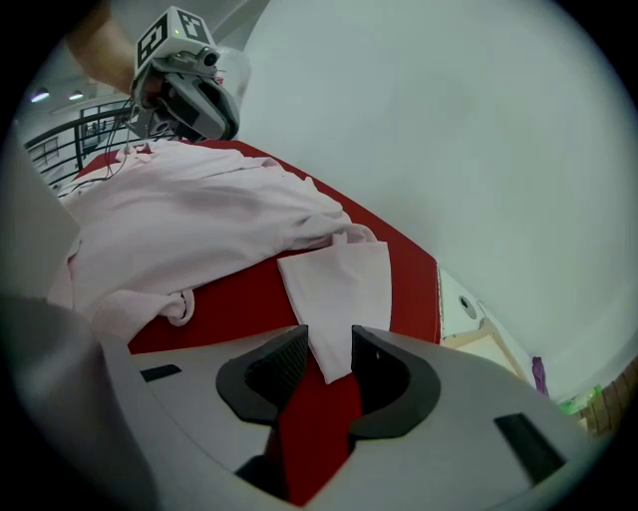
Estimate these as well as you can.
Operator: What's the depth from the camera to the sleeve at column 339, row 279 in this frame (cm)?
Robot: 17.2
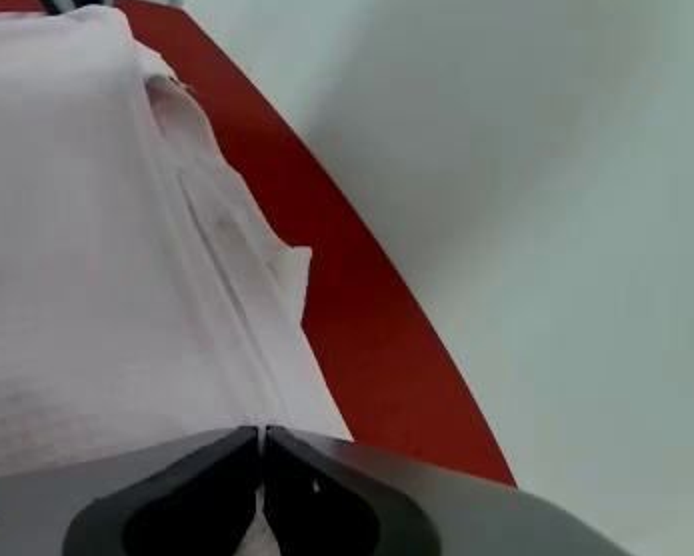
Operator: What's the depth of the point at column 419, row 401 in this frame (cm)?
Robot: 18.1
